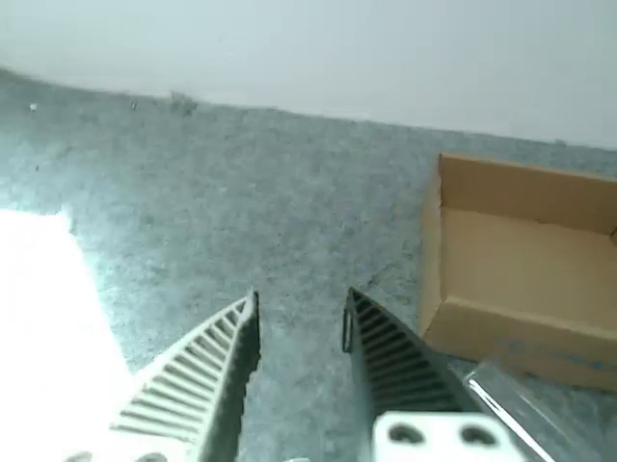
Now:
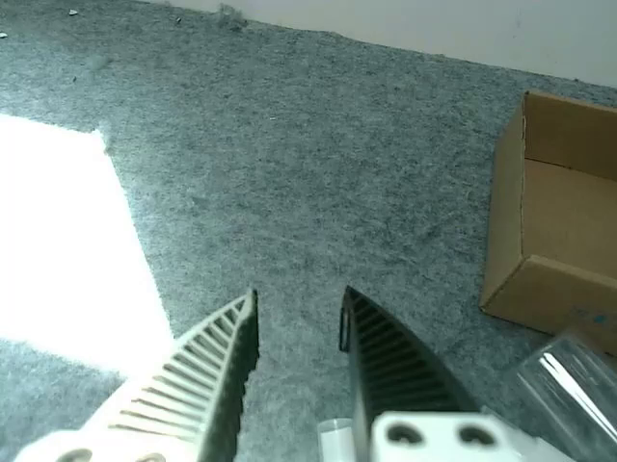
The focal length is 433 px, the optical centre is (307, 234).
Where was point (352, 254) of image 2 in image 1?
[302, 307]
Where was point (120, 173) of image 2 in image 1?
[83, 251]
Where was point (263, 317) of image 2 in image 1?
hidden
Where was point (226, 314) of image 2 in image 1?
on the gripper
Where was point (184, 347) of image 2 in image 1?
on the gripper
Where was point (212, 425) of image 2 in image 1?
on the gripper
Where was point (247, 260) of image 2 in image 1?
hidden
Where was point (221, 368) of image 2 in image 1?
on the gripper
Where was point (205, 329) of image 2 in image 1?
on the gripper
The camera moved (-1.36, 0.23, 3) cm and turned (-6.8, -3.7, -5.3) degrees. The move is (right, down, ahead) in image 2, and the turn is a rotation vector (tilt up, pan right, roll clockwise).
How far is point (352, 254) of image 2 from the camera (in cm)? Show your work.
Match in image 1: (302, 307)
Lens distortion: small
With the camera's turn undone = (302, 307) rotated by (6.8, 3.7, 5.3) degrees = (326, 256)
Disparity in x = 326 - 352 = -26 px
Pixels from centre = 326 - 307 = 19 px
Depth = (focal length * move right - pixels from centre * move ahead) / disparity = (433 * (-1.36) - 19 * 3) / (-26) = (-588.88 - 57) / (-26) = -645.88 / (-26) = 24.8 cm
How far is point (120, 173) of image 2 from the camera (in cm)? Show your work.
Match in image 1: (83, 251)
Lens distortion: small
With the camera's turn undone = (83, 251) rotated by (6.8, 3.7, 5.3) degrees = (118, 181)
Disparity in y = 181 - 173 = 8 px, too small to triangulate
Depth by eye ≈ 29.1 cm
